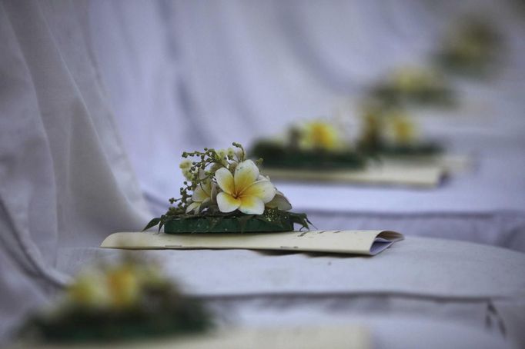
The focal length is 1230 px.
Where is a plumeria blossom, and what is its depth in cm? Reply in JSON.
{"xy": [243, 189], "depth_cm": 87.3}
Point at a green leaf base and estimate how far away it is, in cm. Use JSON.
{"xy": [227, 225], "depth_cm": 88.2}
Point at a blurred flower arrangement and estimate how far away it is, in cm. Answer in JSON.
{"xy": [118, 307], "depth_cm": 65.6}
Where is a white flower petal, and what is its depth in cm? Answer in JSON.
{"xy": [260, 191], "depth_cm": 87.1}
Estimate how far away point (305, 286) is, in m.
0.771
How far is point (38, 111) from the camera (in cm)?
89.1
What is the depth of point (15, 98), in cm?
87.8
